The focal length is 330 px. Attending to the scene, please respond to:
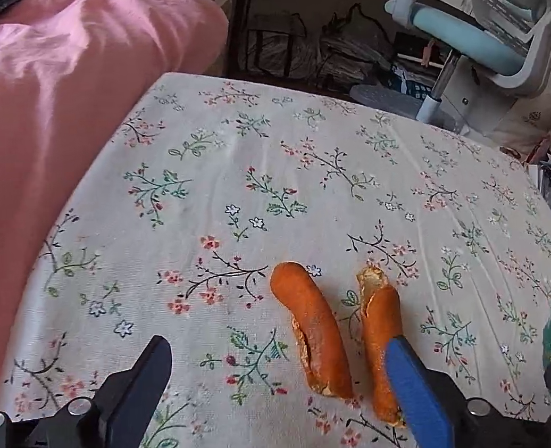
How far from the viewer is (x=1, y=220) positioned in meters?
0.142

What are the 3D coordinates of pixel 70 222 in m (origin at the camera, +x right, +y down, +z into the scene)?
(-0.123, -0.003, 0.170)

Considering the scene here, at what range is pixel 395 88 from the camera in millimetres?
1325

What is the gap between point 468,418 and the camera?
2.36 inches

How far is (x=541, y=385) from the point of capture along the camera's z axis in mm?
159

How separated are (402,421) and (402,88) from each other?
144.6 centimetres

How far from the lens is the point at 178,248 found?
0.588ft

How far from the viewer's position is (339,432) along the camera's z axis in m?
0.129

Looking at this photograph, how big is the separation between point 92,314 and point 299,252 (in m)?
0.122

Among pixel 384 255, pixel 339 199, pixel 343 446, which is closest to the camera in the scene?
pixel 343 446

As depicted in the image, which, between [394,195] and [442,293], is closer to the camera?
[442,293]

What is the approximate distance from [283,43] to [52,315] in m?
1.345

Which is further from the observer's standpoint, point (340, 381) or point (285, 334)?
point (285, 334)

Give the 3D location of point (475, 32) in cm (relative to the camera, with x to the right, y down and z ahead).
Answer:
(44.6, -44.5, 54.6)

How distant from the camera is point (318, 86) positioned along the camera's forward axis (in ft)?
4.384

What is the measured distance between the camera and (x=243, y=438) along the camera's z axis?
12.0 centimetres

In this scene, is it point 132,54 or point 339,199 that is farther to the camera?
point 132,54

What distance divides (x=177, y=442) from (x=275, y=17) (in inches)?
62.57

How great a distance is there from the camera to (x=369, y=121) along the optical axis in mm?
328

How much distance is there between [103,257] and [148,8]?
15.07 inches

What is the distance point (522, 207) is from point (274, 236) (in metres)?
0.305

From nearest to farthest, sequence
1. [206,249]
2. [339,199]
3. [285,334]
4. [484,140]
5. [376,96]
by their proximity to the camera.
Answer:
[285,334] < [206,249] < [339,199] < [484,140] < [376,96]

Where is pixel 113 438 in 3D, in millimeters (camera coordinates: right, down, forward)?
(-38, 49, 57)
